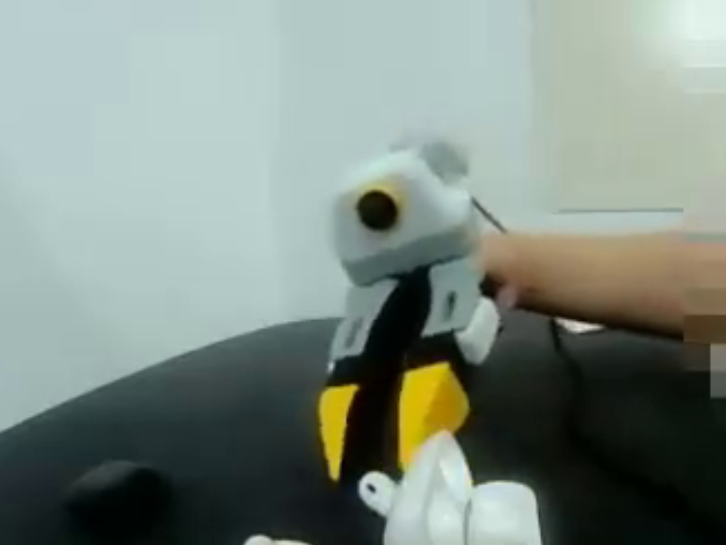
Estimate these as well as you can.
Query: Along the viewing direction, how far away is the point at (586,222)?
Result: The depth is 62.0 cm.
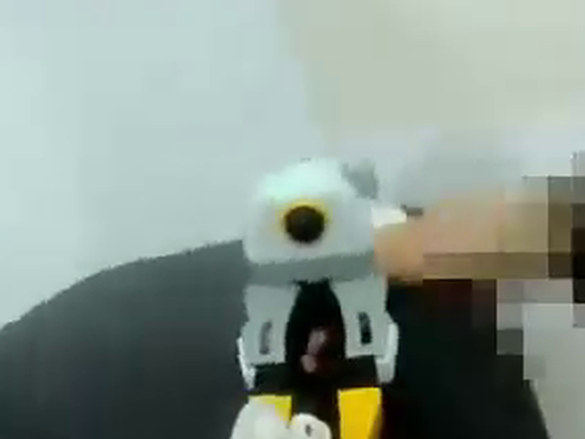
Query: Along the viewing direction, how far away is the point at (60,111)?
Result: The depth is 75.4 cm.
